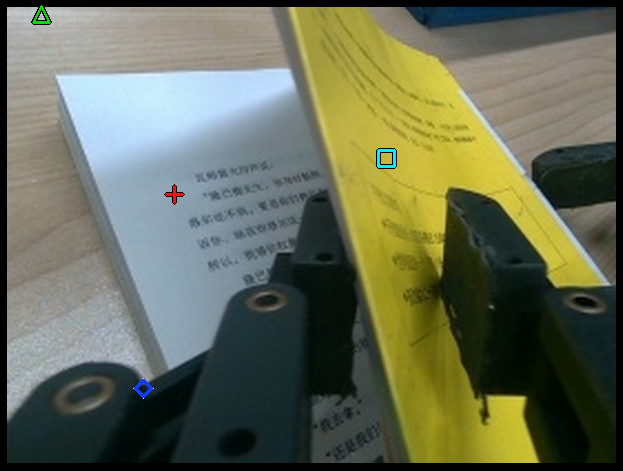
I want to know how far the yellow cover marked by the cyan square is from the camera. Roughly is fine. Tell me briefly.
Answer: 0.11 metres from the camera.
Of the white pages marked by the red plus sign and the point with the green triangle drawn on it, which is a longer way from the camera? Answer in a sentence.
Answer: I think the point with the green triangle drawn on it.
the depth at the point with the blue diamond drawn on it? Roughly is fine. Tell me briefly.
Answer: 0.06 metres.
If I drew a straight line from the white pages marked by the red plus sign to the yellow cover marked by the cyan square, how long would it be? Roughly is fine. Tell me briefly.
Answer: Around 0.06 metres.
